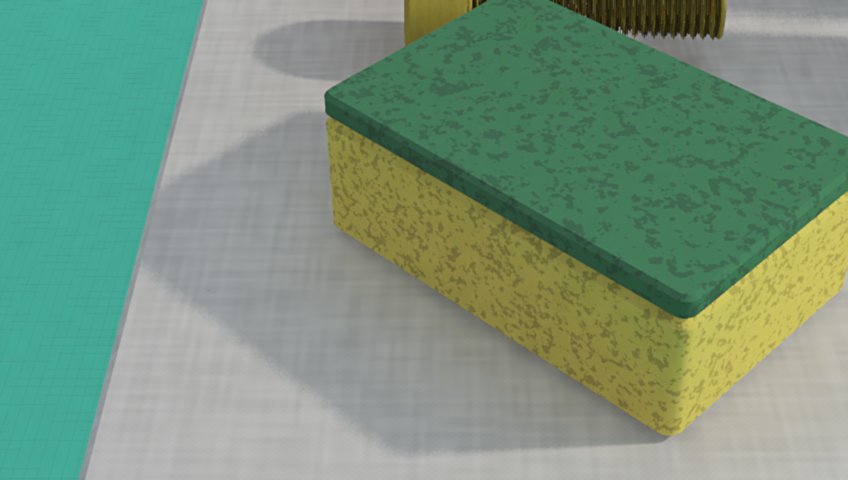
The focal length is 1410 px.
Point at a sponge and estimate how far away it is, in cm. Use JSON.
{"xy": [593, 200], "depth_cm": 27.3}
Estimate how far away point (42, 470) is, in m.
1.361
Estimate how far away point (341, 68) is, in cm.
38.1
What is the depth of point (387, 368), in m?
0.293
